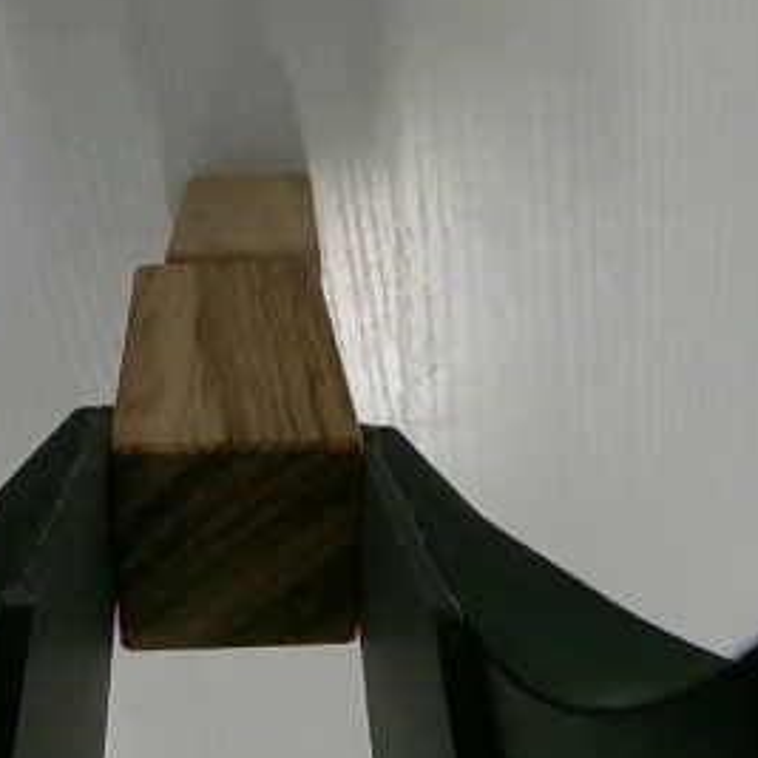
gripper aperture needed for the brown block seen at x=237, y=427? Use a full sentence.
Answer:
Side to side, the width of the brown block seen at x=237, y=427 is about 28 mm.
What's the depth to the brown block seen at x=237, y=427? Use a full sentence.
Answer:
The camera is separated from the brown block seen at x=237, y=427 by 131 mm.
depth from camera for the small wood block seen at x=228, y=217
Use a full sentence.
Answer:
The distance between the lens and the small wood block seen at x=228, y=217 is 230 mm.
